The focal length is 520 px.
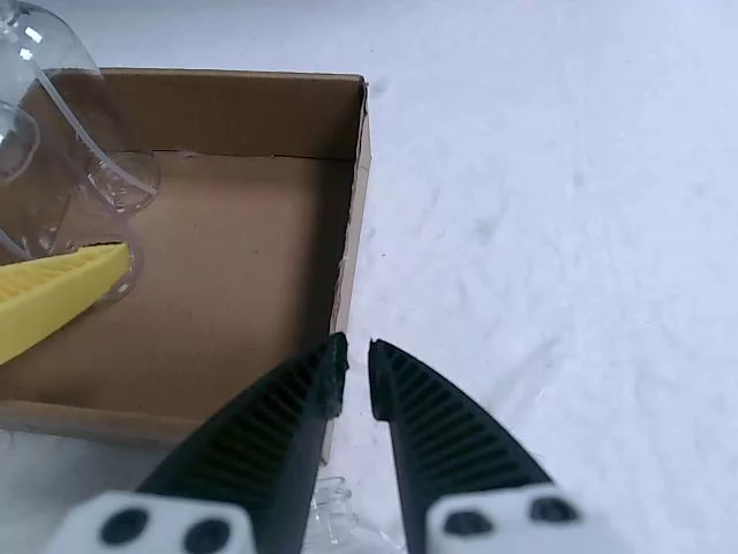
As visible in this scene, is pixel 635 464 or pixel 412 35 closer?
pixel 635 464

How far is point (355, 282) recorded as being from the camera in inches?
9.51

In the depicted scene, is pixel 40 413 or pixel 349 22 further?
pixel 349 22

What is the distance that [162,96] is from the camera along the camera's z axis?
24.4cm

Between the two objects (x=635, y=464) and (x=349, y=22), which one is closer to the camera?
(x=635, y=464)

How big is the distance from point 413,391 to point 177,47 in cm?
30.2

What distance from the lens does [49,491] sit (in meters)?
0.206

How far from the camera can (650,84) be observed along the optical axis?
0.963 ft

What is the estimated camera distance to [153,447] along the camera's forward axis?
0.209 meters

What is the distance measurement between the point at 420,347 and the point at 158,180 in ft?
0.535

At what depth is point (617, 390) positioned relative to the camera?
0.216 meters

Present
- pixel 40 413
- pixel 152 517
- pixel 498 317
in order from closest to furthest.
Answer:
pixel 152 517 < pixel 40 413 < pixel 498 317

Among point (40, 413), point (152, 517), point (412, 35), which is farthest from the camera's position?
point (412, 35)

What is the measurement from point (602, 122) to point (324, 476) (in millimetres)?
228

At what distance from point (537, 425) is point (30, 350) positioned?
222mm

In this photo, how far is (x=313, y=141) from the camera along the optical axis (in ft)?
0.862

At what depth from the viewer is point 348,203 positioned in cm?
26.2

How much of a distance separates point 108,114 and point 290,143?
8.5 cm

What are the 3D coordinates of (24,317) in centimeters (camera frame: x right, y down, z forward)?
(-10.6, 1.2, 15.6)

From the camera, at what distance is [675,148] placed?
0.272 metres

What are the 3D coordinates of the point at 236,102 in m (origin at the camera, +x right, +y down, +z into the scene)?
(-0.067, -0.082, 0.243)

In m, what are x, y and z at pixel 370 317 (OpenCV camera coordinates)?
(-0.004, 0.018, 0.234)

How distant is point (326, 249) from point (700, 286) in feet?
0.564
